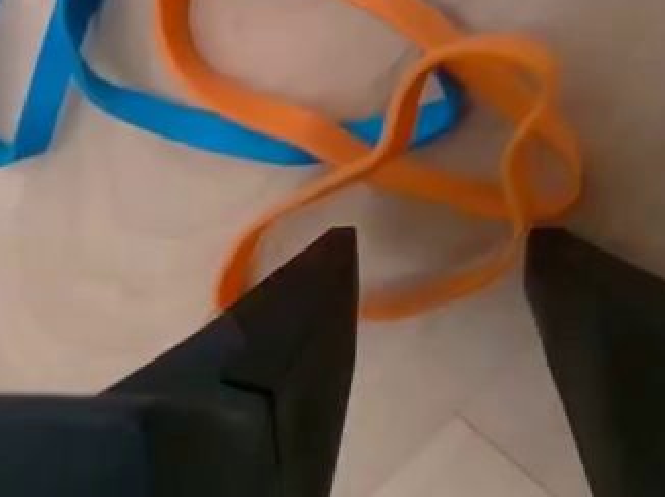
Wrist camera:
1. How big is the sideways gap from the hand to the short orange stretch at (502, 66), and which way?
right 0.2 inches
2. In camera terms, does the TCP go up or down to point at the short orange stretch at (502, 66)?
up
